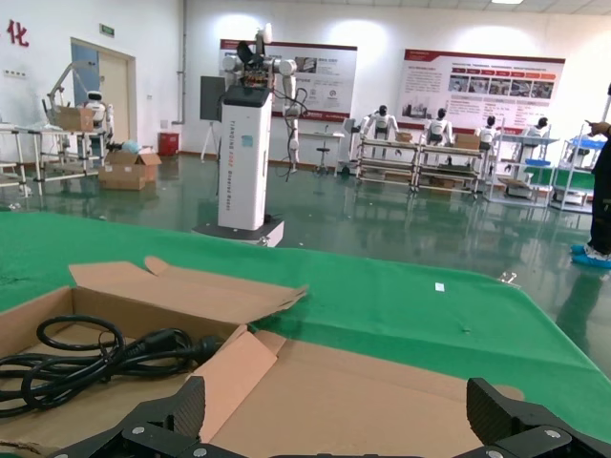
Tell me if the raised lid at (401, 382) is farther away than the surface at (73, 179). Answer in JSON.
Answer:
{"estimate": false}
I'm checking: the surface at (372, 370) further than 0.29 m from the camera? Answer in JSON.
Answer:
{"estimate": true}
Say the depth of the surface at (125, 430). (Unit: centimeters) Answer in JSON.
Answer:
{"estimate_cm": 10.5}
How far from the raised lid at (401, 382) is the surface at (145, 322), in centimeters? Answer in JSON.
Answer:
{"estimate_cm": 31.5}
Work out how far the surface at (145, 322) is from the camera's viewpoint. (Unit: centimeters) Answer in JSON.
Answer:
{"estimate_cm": 46.3}
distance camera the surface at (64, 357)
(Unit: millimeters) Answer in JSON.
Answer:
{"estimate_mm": 364}
